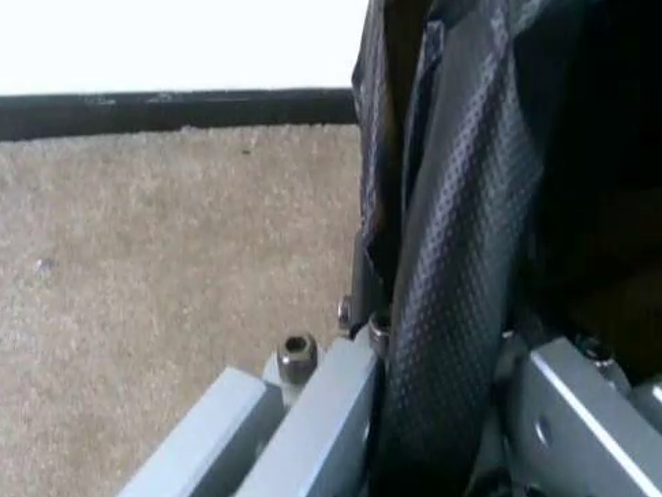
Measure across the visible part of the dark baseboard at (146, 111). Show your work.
Real span ≈ 4.3 cm
Endpoints: (146, 94), (148, 130)
Span in pixels = √((148 - 146)² + (130 - 94)²) = 36 px
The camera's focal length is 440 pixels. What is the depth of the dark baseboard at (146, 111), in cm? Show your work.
Distance from the camera = focal length · real span / span in pixels = 440 · 4.3 / 36 = 52.6 cm
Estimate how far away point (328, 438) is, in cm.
6.9
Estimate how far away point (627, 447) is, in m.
0.06
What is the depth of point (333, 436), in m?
0.07
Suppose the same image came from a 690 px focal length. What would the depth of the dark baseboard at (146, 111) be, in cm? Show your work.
Distance from the camera = focal length · real span / span in pixels = 690 · 4.3 / 36 = 82.4 cm
